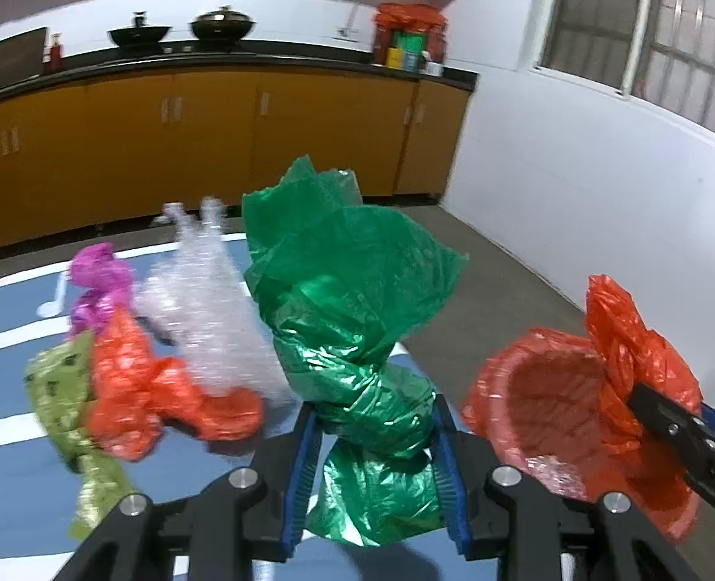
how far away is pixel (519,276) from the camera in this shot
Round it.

Looks like 164 centimeters.

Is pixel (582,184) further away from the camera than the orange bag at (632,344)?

Yes.

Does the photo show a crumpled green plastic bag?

Yes.

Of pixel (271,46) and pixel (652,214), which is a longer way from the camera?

Pixel (271,46), by depth.

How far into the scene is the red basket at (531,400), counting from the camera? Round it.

It's roughly 42 centimeters from the lens.

